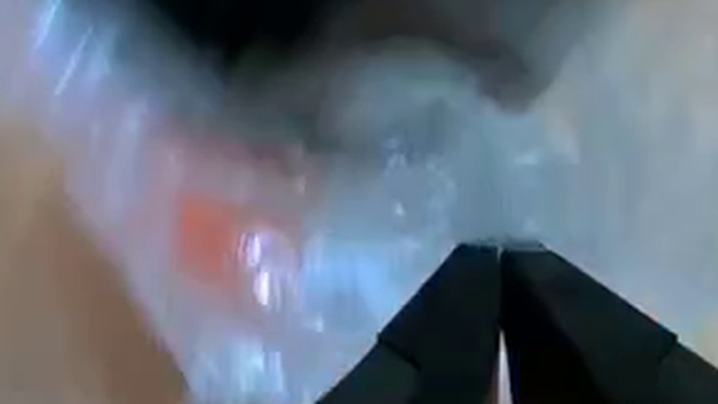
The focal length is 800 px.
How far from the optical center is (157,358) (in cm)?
22.5

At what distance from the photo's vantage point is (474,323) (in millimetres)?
79

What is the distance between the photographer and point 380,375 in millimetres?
69

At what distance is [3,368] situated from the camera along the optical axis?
0.710 feet

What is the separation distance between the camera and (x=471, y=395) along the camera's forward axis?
65 millimetres
